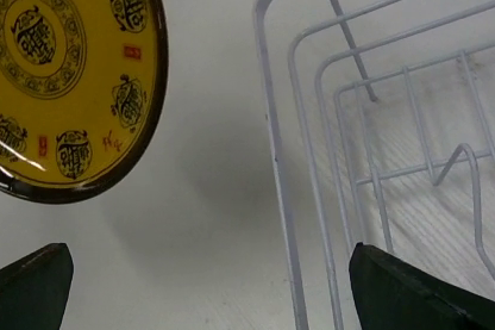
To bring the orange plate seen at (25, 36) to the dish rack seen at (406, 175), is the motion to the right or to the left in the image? right
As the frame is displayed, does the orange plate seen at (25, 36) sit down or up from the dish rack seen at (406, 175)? up
